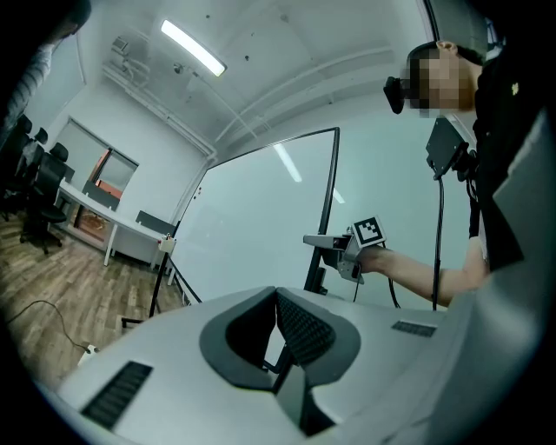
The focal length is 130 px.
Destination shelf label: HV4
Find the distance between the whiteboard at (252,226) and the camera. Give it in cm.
49.5
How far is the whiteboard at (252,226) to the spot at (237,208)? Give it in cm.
15.9
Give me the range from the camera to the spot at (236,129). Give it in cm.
253.7
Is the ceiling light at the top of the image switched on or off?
The ceiling light is switched on.
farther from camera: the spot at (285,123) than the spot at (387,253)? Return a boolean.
true
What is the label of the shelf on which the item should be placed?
HV4
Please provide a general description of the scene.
The image shows an indoor room with a wood-look floor, white walls and a light-coloured ceiling, viewed through a wide-angle lens with gripper jaws in the foreground. A person on the right, wearing a dark top and a head-mounted device, extends an arm with a device bearing a square black-and-white marker. Office chairs and a long pale table are visible on the left.
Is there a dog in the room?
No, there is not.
